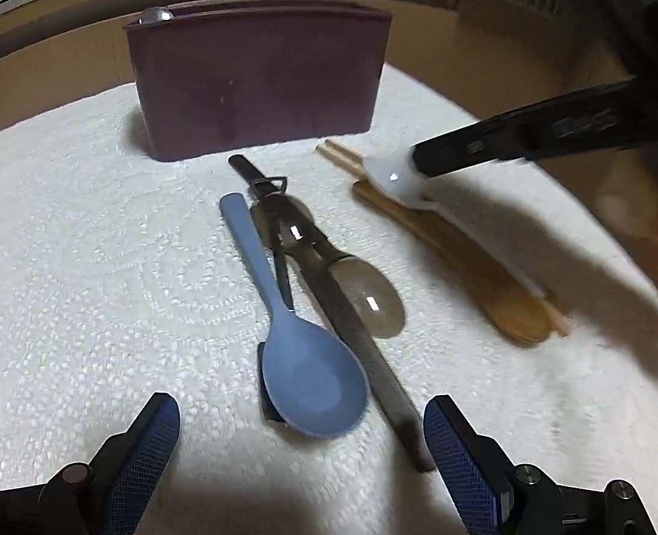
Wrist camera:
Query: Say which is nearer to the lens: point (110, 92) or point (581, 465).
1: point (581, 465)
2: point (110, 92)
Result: 1: point (581, 465)
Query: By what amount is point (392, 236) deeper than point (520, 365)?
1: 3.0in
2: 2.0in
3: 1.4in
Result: 2: 2.0in
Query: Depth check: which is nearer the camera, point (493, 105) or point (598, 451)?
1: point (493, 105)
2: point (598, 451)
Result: 2: point (598, 451)
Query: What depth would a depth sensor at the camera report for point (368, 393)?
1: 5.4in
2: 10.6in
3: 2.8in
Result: 1: 5.4in
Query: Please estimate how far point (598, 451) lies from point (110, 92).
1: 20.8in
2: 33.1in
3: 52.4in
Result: 1: 20.8in
